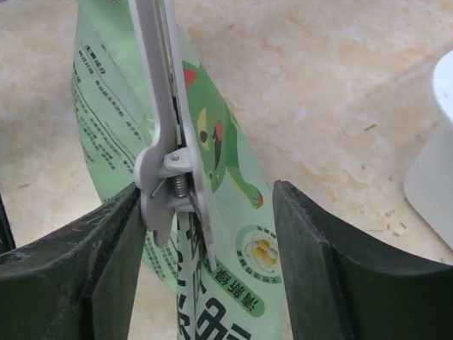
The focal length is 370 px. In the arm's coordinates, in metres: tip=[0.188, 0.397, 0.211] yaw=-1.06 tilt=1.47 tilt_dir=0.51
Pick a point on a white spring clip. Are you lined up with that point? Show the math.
White spring clip: pixel (160, 100)
Where the gripper would land, going straight down: (213, 187)
Gap right in the picture ≈ -0.017 m
Gap up in the picture ≈ 0.014 m
Picture right, in the arm's axes = (cos(yaw), sin(yaw)) = (cos(-1.06), sin(-1.06)) = (0.489, -0.872)
Picture up, in the arm's axes = (-sin(yaw), cos(yaw)) = (0.872, 0.489)
Move = gap right * picture right + gap up * picture up = -0.017 * (0.489, -0.872) + 0.014 * (0.872, 0.489) = (0.004, 0.022) m
Goal = tip + move = (0.188, 0.397) + (0.004, 0.022) = (0.192, 0.419) m
Length of the move = sqrt(0.004^2 + 0.022^2) = 0.022 m
Lined up (within 0.02 m)? 0.022 >= 0.02, so no
